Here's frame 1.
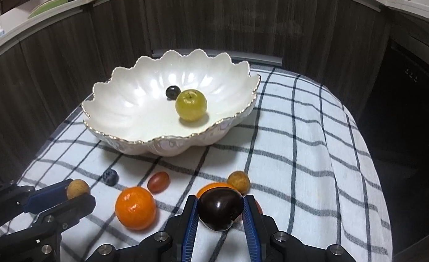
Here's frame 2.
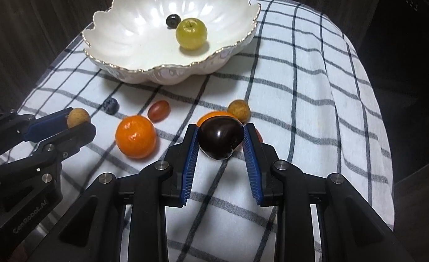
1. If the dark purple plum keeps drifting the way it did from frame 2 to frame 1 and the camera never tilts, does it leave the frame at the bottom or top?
bottom
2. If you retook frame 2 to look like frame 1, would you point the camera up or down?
up
